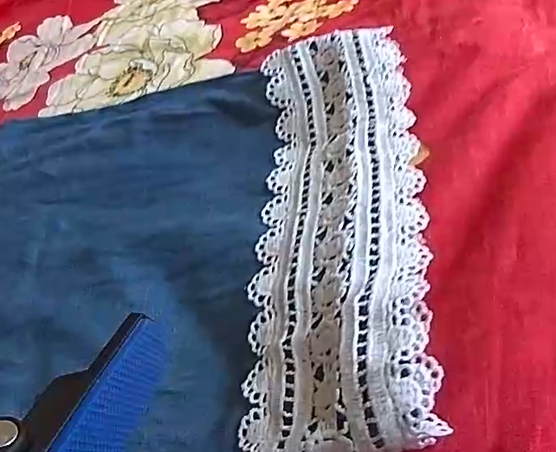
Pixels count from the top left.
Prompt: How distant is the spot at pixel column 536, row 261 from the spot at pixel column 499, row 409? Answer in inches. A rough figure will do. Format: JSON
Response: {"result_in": 2}

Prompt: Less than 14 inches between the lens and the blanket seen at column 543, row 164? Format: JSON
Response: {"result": true}

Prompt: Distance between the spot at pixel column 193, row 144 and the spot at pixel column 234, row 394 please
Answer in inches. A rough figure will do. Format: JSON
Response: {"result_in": 6}

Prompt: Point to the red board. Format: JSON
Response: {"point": null}

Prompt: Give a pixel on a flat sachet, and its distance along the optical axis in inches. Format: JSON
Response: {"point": null, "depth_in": null}

